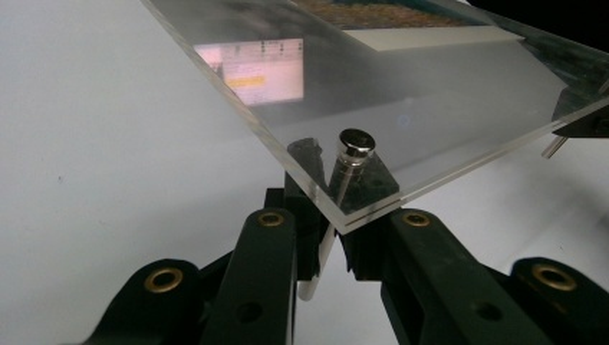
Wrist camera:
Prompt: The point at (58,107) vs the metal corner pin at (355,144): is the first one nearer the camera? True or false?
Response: False

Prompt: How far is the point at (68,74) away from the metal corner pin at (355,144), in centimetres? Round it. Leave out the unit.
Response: 17

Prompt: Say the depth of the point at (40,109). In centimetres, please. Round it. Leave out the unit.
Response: 15

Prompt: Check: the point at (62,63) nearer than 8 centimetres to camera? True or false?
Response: False

